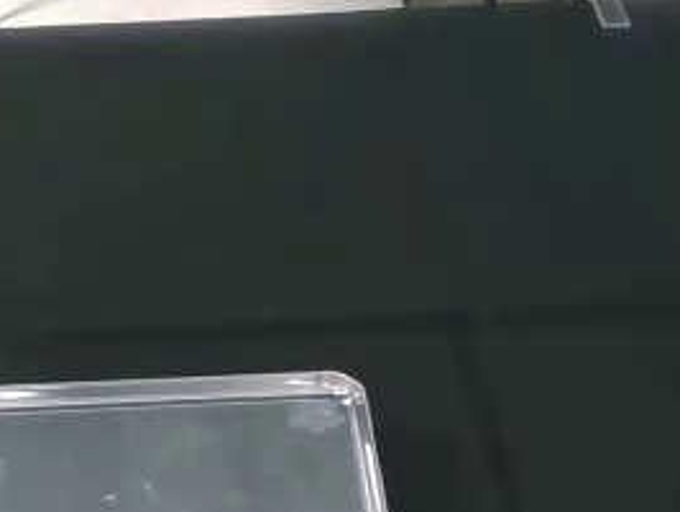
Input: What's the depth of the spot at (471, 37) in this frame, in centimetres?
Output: Around 104.8 centimetres.
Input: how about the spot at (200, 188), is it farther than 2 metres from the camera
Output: no
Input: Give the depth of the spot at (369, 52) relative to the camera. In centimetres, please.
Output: Roughly 102.9 centimetres from the viewpoint.
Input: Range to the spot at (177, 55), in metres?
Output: About 1.021 metres from the camera.
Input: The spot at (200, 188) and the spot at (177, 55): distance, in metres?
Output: Just about 0.154 metres.
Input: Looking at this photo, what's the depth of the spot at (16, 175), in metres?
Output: 0.903 metres.
